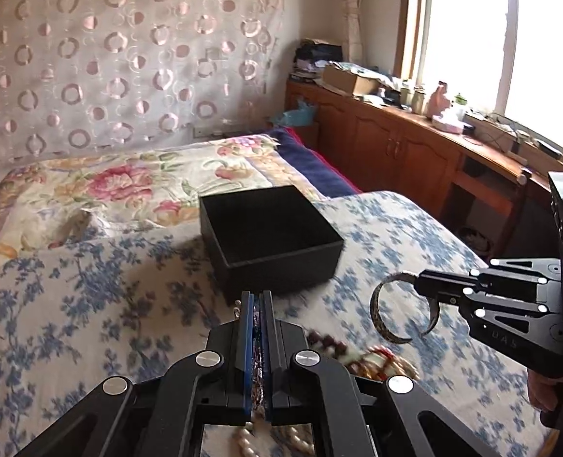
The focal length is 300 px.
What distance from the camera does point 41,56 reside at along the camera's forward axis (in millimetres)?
1158

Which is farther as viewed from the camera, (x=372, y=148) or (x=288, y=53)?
(x=288, y=53)

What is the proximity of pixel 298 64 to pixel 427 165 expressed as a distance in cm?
134.8

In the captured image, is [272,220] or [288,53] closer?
[272,220]

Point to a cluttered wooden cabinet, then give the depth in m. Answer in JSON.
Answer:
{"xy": [402, 140], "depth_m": 1.448}

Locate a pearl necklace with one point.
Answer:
(275, 453)

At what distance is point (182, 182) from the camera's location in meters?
1.08

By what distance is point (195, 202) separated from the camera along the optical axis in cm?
95.8

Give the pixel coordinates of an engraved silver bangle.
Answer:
(393, 337)

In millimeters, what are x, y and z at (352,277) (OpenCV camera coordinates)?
(84, 58, 345)

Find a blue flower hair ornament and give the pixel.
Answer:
[257, 367]

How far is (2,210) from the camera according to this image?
0.71m

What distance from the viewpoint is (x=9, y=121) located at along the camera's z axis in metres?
1.24

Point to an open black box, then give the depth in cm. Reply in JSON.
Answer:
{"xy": [270, 241], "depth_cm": 37.2}

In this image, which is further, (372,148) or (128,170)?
(372,148)

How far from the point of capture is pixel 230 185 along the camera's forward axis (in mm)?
1088

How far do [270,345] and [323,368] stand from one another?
0.064 feet

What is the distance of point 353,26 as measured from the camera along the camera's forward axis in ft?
5.82

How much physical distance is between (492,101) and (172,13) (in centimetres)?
207.3

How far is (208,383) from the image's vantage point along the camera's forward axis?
0.233 ft

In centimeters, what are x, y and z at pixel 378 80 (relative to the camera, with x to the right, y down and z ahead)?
(63.6, -93.3, 165.9)

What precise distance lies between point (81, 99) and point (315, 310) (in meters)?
2.01
